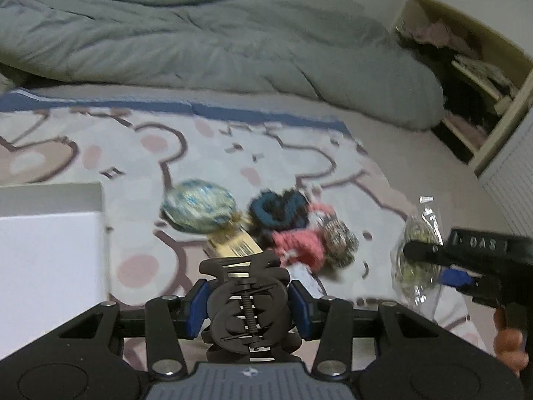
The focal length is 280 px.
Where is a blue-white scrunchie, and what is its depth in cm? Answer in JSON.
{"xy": [198, 210], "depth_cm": 33.7}
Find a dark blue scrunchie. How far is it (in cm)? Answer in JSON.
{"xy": [278, 208], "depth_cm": 36.0}
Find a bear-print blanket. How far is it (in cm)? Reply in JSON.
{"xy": [63, 150], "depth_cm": 35.4}
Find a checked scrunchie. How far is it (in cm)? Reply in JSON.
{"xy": [338, 238], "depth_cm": 32.0}
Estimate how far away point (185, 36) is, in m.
0.589
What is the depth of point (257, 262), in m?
0.147
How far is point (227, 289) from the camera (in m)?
0.135
